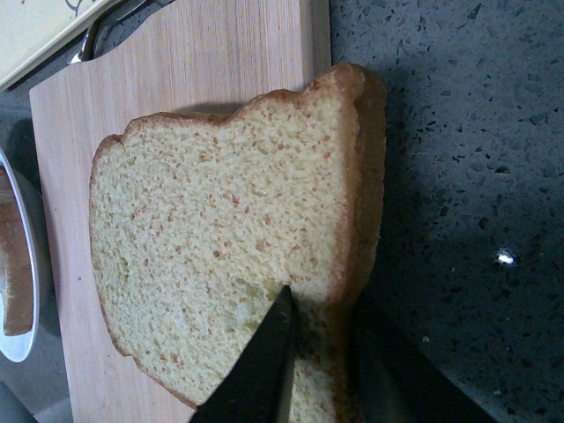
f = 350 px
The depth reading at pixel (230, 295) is 10.8 centimeters.
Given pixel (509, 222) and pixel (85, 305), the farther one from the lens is pixel (85, 305).
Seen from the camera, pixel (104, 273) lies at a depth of 16.2 centimeters.
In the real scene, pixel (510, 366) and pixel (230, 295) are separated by 8.1 centimeters, point to point.
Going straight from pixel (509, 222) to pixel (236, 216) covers 7.4 centimeters.
